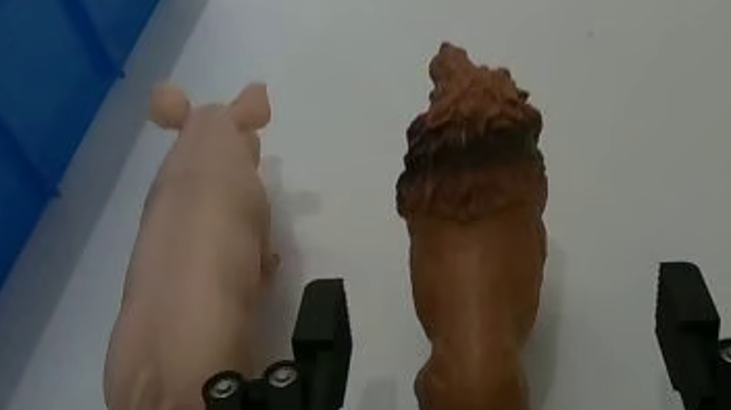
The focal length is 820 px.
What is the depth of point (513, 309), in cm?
15.8
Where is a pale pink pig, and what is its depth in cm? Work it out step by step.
Location: (203, 259)
Edge pixels: (130, 268), (261, 291)
Size in pixels = √((261 - 130)² + (291 - 268)²) = 133 px
Actual size ≈ 2.8 cm
Depth = focal length · actual size / size in pixels = 820 · 2.8 / 133 = 17.3 cm
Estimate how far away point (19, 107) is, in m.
0.22
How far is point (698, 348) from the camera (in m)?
0.15
